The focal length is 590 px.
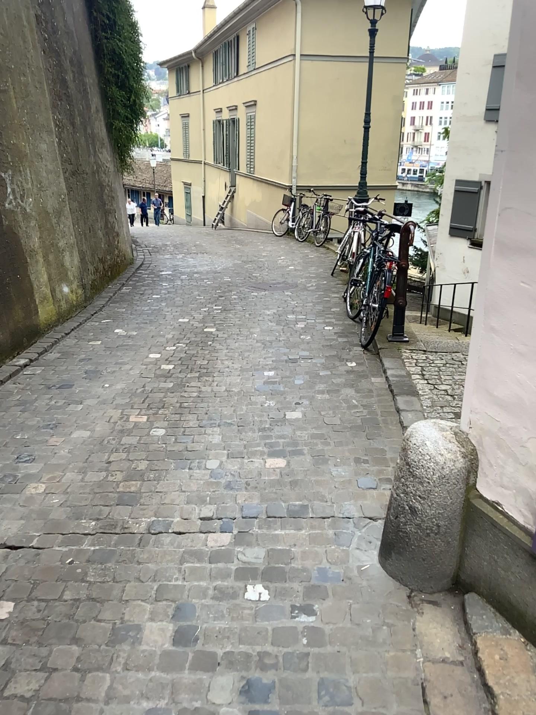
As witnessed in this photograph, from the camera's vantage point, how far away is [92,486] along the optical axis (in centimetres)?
277

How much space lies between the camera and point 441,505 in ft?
6.47

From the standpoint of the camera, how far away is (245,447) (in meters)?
3.14

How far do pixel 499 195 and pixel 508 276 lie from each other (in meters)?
0.23

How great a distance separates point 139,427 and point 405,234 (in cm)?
262

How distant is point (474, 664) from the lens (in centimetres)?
176

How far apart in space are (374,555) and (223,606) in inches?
23.8

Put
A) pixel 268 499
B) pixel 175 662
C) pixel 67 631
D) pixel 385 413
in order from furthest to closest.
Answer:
1. pixel 385 413
2. pixel 268 499
3. pixel 67 631
4. pixel 175 662

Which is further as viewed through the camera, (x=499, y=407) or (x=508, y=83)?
(x=499, y=407)

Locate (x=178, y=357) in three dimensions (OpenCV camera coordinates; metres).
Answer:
(-0.70, 0.06, 4.70)

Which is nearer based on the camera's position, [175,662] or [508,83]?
[508,83]

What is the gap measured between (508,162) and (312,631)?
60.3 inches

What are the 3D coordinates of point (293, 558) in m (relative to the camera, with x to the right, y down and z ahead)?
(0.10, 0.79, 2.23)

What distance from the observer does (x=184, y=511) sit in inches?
101

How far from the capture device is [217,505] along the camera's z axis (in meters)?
2.59

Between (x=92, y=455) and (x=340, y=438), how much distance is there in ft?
4.31

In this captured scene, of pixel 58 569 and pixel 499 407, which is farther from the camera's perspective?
pixel 58 569

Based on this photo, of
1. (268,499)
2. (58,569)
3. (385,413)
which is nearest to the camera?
(58,569)

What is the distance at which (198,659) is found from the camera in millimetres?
1787

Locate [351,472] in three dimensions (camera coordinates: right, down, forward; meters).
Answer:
(0.41, 0.59, 2.84)

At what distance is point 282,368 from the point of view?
4.38 m

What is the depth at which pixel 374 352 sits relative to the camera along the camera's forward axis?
4.66 meters

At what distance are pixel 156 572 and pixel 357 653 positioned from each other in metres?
0.78
